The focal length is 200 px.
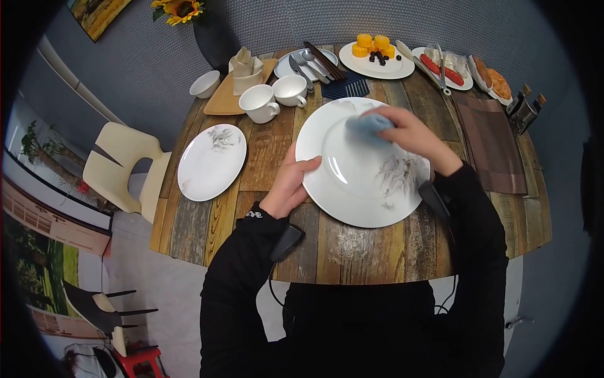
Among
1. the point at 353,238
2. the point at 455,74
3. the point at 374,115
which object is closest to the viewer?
the point at 374,115

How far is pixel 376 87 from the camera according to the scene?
420 mm

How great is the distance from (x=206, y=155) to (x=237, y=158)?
0.297ft

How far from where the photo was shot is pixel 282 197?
30.1 centimetres

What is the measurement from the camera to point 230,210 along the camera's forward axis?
372 mm

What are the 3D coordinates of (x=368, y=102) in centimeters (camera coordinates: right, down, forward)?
(14.5, -17.8, 36.8)

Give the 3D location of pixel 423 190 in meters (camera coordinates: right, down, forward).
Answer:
(0.189, 0.005, 0.256)

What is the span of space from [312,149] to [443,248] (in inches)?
11.84

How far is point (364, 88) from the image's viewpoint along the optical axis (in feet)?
1.39

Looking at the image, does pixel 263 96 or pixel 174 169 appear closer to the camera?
pixel 263 96

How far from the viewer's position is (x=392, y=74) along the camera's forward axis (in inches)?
16.67

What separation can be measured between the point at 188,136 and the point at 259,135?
0.24 m

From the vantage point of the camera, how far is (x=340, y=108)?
0.36 meters

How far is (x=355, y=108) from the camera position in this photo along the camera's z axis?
360mm

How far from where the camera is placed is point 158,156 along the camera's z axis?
0.95 meters

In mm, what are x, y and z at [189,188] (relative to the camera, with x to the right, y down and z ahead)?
(-257, 3, 397)

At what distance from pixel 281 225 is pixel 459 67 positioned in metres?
0.70

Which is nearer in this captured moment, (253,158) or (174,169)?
(253,158)

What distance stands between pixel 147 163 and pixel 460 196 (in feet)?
4.39

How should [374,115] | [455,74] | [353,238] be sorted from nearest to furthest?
1. [374,115]
2. [353,238]
3. [455,74]

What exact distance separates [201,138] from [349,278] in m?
0.46

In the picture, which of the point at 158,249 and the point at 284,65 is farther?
the point at 284,65

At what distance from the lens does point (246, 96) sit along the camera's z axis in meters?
0.39
